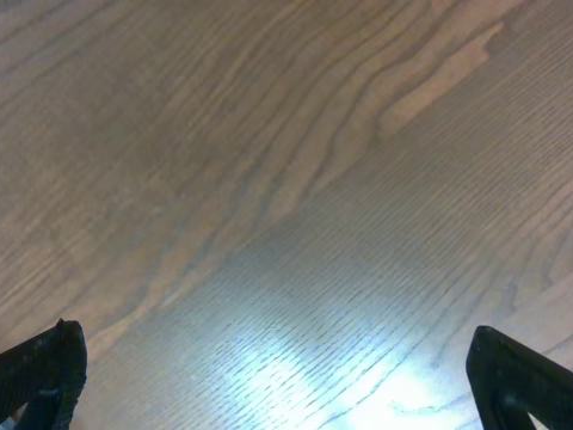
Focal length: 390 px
**Going by depth from the camera, is pixel x=60, y=366 the nearer one relative to pixel x=202, y=241?**
yes

**Find the depth of pixel x=225, y=319. (in centimeters)**
32 centimeters

**how far apart pixel x=123, y=404 and pixel x=389, y=241
(in centimeters)**
26 centimeters

**Tell me how far into the scene pixel x=160, y=338 sits, measured from the camera. (in centimeters)**
32 centimeters

**Pixel x=60, y=366 to pixel x=529, y=382, how far, in centimeters?**
10 centimeters

**Checking: how far is pixel x=529, y=382 from my camera right now, in centimeters?**
7 centimeters

